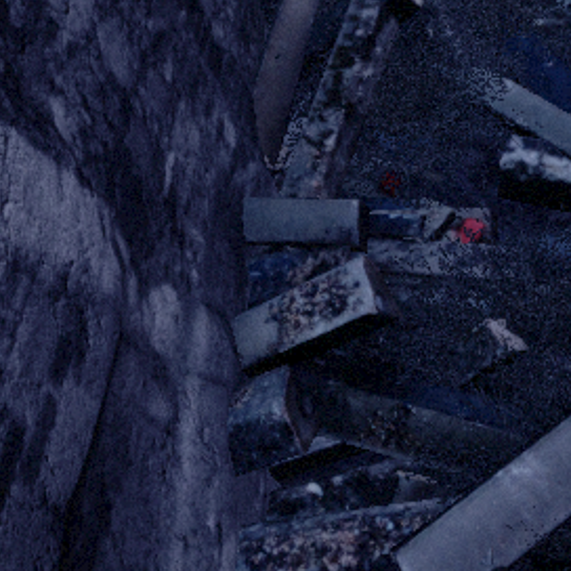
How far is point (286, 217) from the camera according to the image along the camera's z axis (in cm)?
288

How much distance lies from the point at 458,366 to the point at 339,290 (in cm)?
50

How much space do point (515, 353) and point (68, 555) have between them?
1.41 m

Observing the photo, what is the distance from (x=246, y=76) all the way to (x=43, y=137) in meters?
1.92

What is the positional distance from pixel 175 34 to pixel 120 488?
1.63 metres

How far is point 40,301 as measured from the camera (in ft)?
4.65

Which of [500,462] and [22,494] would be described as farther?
[500,462]

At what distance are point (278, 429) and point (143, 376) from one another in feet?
1.62

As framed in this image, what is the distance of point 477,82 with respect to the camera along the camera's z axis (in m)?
2.97

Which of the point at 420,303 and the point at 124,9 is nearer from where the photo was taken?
the point at 124,9

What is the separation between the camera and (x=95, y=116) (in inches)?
73.0

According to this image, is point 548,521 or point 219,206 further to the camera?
point 219,206

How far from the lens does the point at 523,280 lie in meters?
2.51

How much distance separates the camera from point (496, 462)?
7.26 ft

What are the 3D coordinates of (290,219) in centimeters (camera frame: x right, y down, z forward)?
(3, -30, 288)

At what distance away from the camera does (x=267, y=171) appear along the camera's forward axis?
324 cm

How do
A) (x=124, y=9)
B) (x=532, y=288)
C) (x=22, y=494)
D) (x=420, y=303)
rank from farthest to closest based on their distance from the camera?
(x=420, y=303) → (x=532, y=288) → (x=124, y=9) → (x=22, y=494)

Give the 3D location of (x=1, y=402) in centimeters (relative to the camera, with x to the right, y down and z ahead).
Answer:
(-50, 19, 127)

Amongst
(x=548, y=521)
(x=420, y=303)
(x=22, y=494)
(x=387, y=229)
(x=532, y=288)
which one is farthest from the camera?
(x=387, y=229)

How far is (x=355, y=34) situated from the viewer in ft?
10.1

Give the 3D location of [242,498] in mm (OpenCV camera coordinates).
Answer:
(-133, 647, 2333)

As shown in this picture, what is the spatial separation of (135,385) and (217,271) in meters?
0.79

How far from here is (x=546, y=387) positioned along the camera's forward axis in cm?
228
